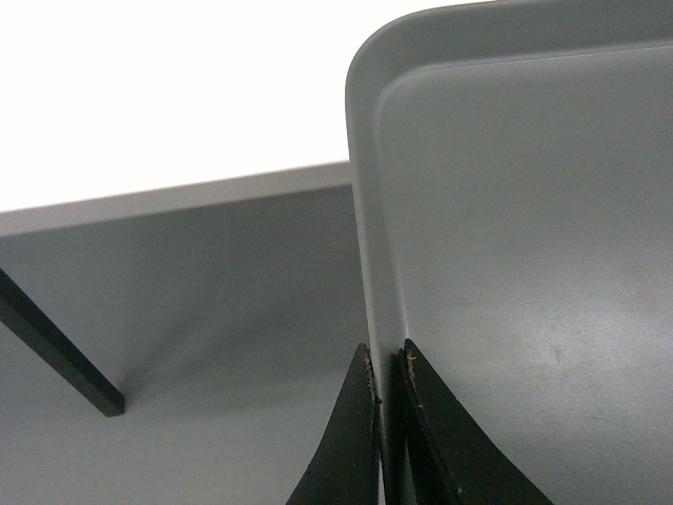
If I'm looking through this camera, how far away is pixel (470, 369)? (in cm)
10 centimeters
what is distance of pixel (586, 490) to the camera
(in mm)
91 millimeters
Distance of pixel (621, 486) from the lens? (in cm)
9 centimeters
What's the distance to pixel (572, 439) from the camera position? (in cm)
10 centimeters
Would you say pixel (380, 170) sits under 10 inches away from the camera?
Yes
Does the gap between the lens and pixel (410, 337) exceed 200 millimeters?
No
